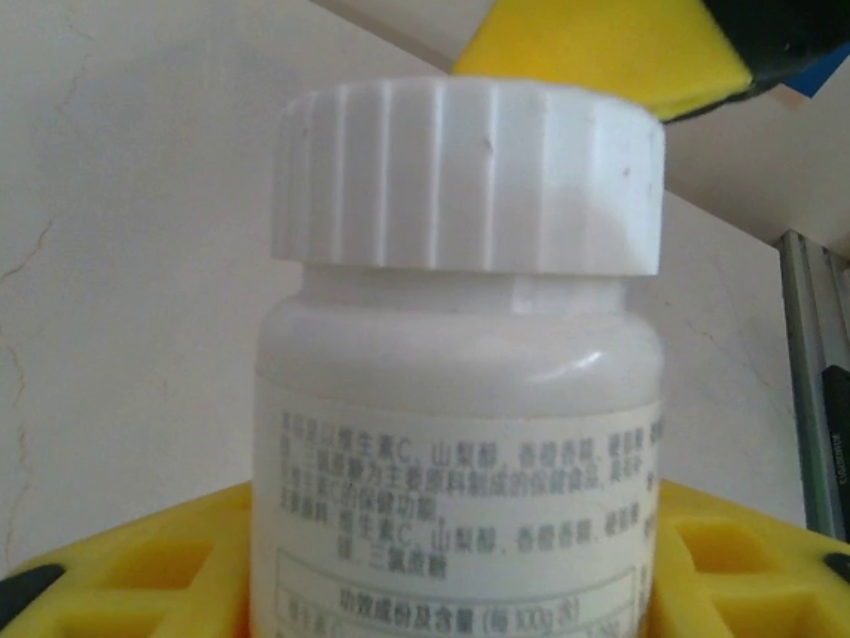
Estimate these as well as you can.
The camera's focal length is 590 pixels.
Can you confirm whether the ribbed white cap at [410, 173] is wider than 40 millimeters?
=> no
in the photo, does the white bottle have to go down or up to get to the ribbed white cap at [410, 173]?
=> up
